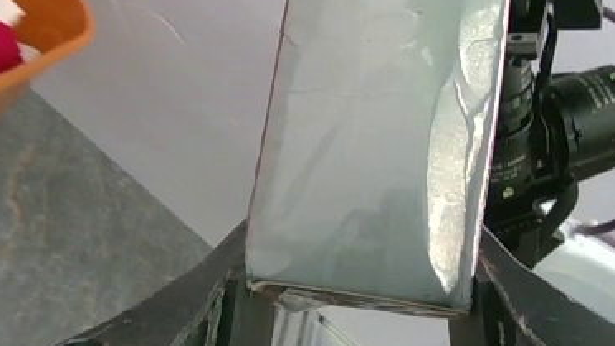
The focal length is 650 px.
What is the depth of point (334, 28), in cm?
11.1
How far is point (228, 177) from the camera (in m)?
0.875
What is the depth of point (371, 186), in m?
0.104
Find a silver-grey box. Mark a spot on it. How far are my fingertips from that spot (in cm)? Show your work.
Where the fingertips would meet: pixel (362, 222), depth ~ 14.9 cm
Silver-grey box: pixel (377, 146), depth ~ 10.6 cm
Forward = object depth - fingertip depth = 10.6 - 14.9 = -4.3 cm
Right of the fingertips ~ 0.3 cm
Down from the fingertips ~ -1.8 cm
Straight-line distance = sqrt(forward**2 + right**2 + down**2) = sqrt((-4.3)**2 + 0.3**2 + (-1.8)**2) = 4.7 cm
